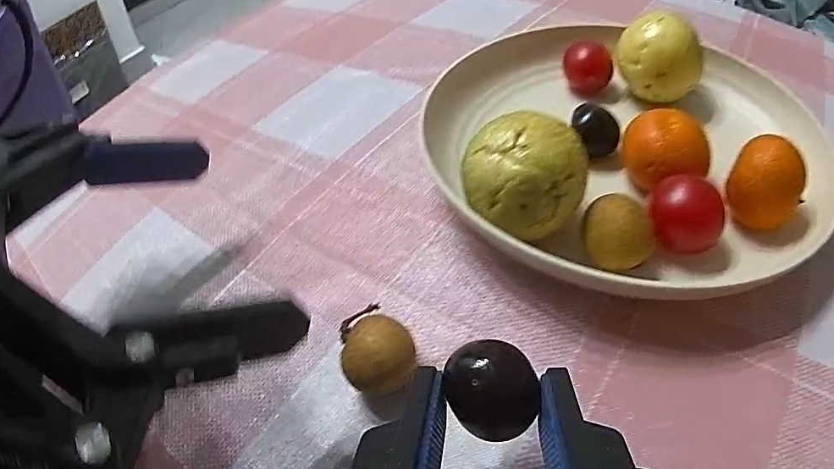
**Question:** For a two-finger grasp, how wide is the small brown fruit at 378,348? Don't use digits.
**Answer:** One inch

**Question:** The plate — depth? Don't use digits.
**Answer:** Ten inches

